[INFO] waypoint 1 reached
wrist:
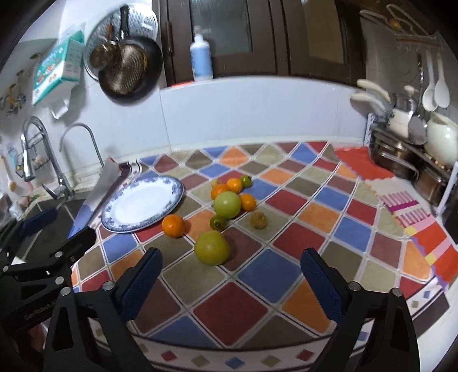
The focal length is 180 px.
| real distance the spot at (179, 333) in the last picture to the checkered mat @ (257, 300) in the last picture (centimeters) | 10.8 |
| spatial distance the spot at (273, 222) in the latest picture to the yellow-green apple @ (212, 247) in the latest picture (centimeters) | 13.1 |
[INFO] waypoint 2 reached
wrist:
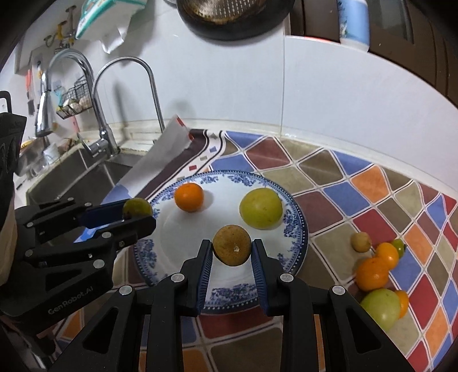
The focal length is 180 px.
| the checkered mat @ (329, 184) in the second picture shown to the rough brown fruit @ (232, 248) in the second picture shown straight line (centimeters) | 24.9 |
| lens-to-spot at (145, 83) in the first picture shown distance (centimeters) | 38.7 |
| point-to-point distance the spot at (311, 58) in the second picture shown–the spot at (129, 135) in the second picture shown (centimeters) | 56.3 |
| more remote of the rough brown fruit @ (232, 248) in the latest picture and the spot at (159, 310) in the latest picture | rough brown fruit @ (232, 248) in the latest picture |
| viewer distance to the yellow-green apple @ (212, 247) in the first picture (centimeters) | 22.6 |
